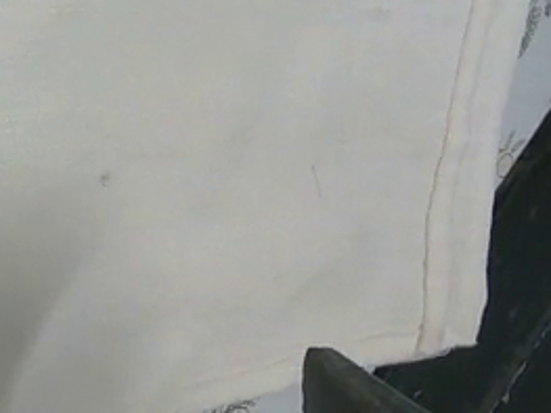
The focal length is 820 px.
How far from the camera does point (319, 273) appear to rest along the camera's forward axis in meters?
0.241

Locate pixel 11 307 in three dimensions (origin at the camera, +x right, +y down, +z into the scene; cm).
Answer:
(-6.0, 2.3, 18.0)

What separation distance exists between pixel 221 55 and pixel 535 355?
7.99 inches

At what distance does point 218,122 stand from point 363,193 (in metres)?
0.057

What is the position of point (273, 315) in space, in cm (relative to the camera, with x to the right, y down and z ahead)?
(-0.1, 3.1, 23.4)

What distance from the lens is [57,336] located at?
0.191m

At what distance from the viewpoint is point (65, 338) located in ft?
0.634

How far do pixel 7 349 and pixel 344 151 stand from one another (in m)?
0.108

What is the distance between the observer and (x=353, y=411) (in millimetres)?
115

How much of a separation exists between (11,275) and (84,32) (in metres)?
0.056

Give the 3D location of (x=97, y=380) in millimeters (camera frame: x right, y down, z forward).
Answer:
(-45, 44, 203)

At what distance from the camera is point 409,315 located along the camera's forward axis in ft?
0.874

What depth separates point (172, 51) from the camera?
0.634 ft

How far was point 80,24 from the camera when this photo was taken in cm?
17.6

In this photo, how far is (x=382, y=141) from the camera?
0.802ft

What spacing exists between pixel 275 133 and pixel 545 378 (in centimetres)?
19.3

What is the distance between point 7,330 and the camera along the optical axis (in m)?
0.180

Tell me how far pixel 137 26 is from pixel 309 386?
9.0cm
